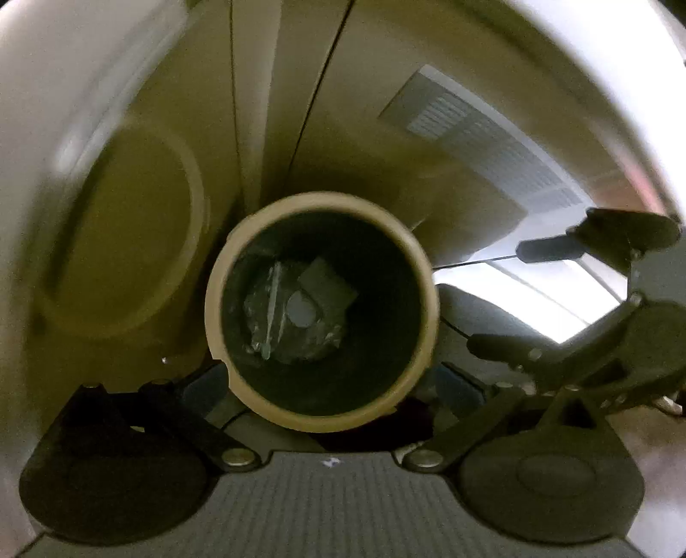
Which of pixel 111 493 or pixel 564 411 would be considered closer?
pixel 111 493

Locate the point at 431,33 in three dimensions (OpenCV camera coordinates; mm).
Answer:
(59, -160, 147)

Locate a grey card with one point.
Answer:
(329, 287)

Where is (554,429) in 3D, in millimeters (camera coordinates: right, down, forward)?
(52, 33, 59)

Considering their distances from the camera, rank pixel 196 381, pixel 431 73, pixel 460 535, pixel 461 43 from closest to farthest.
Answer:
pixel 460 535 → pixel 196 381 → pixel 461 43 → pixel 431 73

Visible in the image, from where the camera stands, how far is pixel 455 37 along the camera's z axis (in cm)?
14.2

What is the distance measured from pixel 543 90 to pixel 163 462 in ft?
0.84

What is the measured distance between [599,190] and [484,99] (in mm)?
133

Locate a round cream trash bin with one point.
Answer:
[320, 419]

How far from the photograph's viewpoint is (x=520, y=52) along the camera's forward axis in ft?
0.42

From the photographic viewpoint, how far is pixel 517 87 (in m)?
0.16

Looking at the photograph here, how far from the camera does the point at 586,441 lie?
0.169ft

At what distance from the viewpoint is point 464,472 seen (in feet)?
0.17

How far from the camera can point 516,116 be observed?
185 mm

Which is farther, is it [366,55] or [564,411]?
[366,55]

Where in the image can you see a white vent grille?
(485,142)

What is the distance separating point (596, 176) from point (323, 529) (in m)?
0.29

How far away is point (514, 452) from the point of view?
0.181 feet

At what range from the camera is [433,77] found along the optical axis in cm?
18.6

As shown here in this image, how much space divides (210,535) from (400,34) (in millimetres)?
244
